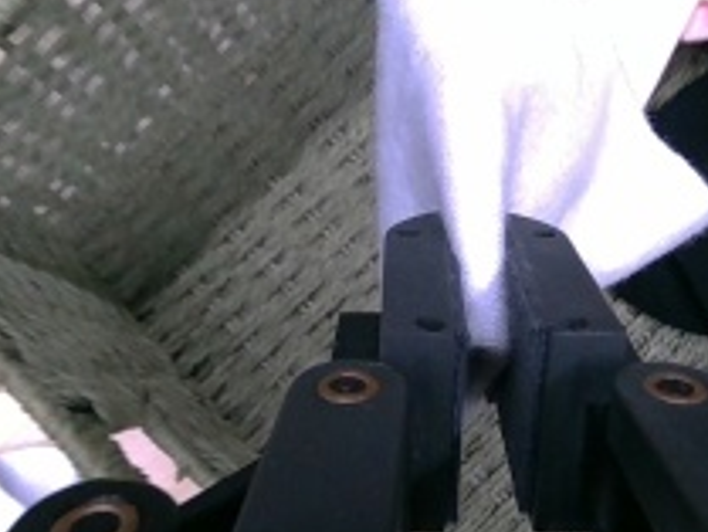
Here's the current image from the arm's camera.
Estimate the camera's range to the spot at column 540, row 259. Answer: 0.099 m
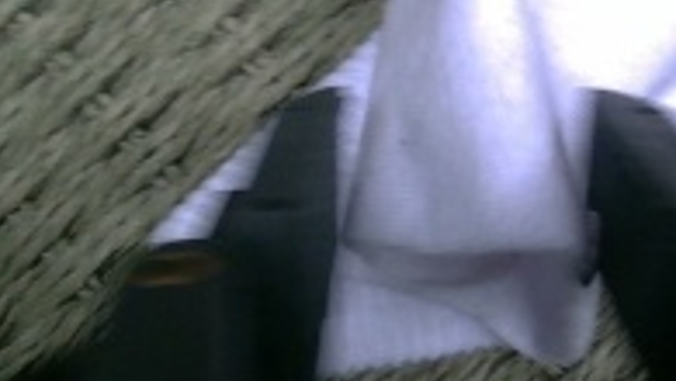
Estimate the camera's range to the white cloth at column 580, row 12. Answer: 0.091 m
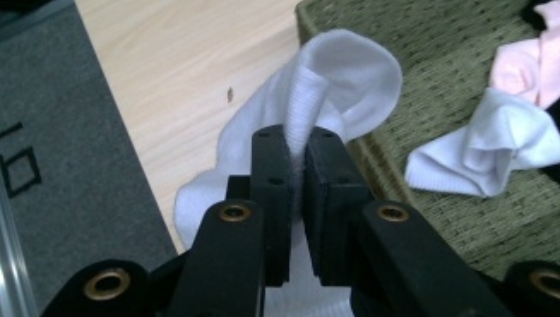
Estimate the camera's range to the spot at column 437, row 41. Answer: 0.364 m
